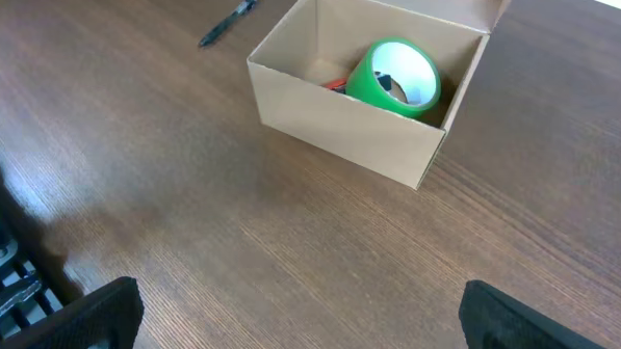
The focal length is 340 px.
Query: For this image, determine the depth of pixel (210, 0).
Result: Roughly 20.7 inches
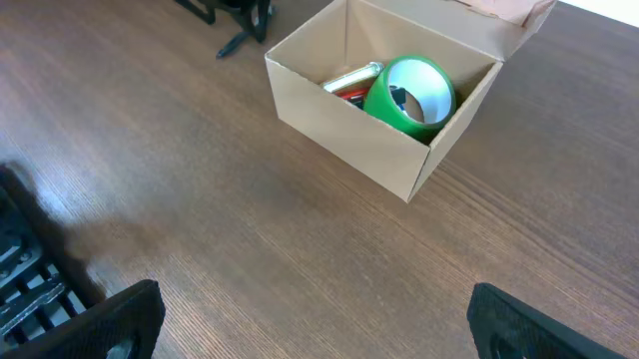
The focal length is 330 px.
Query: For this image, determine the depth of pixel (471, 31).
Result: Roughly 13.5 inches
